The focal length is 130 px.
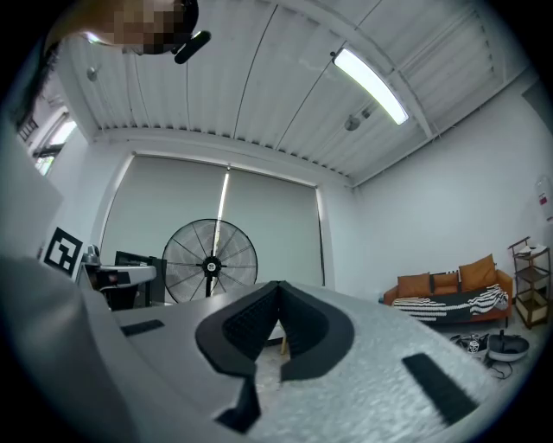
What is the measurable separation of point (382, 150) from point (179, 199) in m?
3.521

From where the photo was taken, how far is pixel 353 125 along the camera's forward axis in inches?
48.32

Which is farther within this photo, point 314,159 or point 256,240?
point 314,159

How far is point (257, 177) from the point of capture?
2161 mm

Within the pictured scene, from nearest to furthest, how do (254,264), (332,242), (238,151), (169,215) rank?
(254,264) → (169,215) → (238,151) → (332,242)

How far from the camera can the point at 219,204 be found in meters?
1.773

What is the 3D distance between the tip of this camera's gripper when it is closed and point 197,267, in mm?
1051

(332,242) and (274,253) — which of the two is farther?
(332,242)

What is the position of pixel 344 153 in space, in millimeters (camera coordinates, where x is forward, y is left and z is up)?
(2132, -1231, 1192)

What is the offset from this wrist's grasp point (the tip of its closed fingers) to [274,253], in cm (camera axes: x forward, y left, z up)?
(176.9, 5.1, -48.6)

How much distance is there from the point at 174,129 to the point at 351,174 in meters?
3.576

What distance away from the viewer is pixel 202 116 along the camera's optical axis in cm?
139.7

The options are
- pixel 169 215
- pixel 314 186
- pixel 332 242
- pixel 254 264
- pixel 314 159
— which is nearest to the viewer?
pixel 254 264

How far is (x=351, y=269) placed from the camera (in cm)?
207.7

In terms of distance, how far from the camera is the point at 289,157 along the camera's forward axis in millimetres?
2195

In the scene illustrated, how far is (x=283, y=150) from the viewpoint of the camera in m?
2.152

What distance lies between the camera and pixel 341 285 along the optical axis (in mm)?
1888

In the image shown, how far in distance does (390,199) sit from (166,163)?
401.3 cm

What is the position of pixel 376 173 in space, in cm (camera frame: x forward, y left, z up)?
(225.8, -204.1, 91.6)

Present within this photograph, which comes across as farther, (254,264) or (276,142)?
(276,142)

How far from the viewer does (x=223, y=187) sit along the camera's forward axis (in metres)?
1.868

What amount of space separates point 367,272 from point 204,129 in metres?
3.929

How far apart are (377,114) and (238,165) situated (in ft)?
7.524

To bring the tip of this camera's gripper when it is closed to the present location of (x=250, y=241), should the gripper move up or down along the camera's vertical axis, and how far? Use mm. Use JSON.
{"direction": "down", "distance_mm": 162}

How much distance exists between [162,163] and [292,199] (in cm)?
228.4

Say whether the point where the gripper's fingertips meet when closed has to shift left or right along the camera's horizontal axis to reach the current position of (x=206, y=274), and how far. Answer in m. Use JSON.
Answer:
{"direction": "left", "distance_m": 0.559}

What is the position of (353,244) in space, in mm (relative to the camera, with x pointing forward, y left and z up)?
(2307, -1477, -527)
